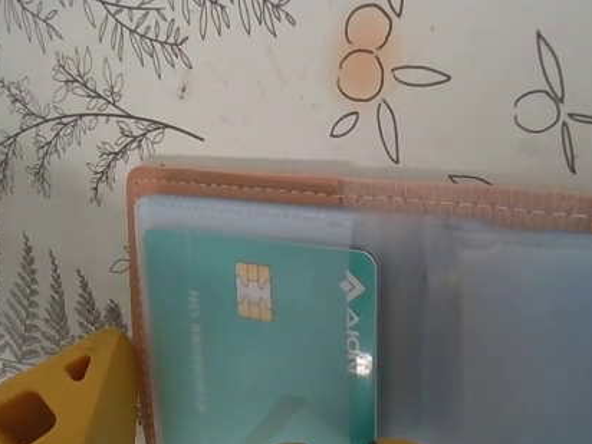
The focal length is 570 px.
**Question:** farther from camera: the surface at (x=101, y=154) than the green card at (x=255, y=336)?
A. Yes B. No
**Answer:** A

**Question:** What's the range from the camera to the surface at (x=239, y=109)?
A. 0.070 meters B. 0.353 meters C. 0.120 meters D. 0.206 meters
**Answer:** C

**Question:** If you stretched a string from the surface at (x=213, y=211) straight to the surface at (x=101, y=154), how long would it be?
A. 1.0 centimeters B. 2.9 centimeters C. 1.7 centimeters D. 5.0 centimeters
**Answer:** D

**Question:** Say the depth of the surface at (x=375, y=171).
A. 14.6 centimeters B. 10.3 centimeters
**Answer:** B

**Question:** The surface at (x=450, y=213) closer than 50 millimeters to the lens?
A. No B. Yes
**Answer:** A

